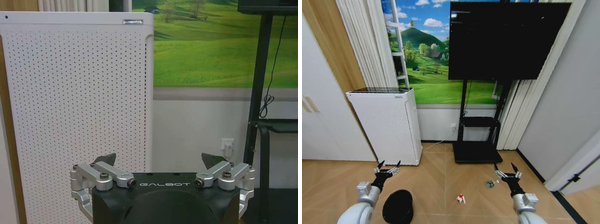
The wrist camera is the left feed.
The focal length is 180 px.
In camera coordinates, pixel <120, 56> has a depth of 65.4 centimetres.
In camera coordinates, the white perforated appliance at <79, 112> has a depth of 70.1 centimetres.
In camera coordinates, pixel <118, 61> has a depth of 65.7 centimetres.
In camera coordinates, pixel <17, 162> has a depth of 81.2 centimetres.
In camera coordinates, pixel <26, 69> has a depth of 66.9 centimetres.
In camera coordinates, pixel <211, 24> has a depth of 109.7 centimetres.
